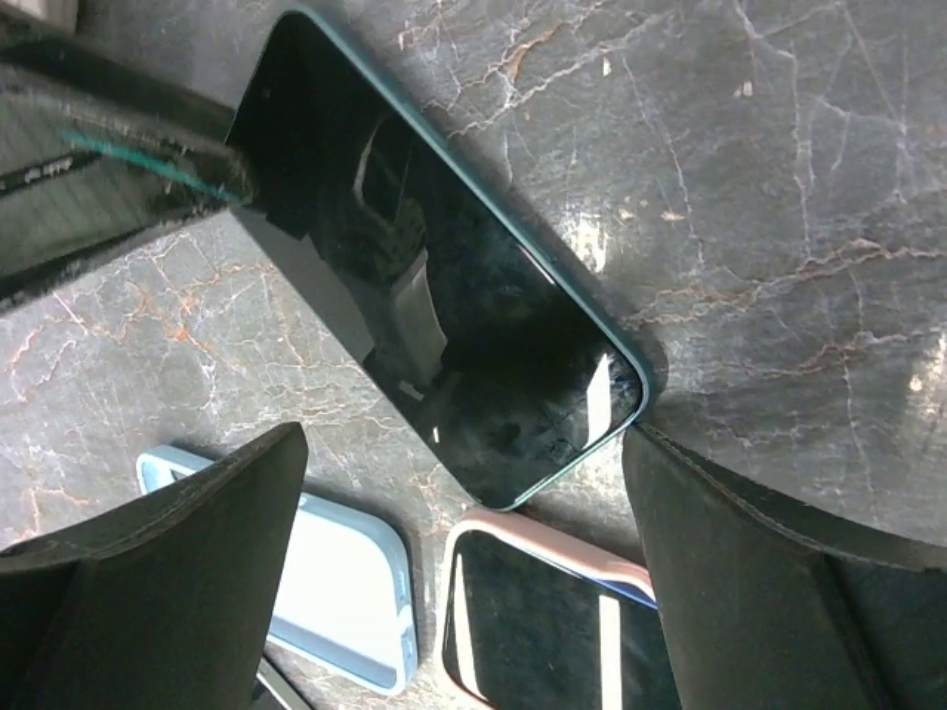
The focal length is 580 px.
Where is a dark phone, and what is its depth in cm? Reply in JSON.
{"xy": [505, 366], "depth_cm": 15.9}
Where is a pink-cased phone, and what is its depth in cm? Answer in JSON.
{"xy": [511, 528], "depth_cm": 16.9}
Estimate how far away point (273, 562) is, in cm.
12.4
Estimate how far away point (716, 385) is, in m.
0.138
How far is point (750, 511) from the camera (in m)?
0.088
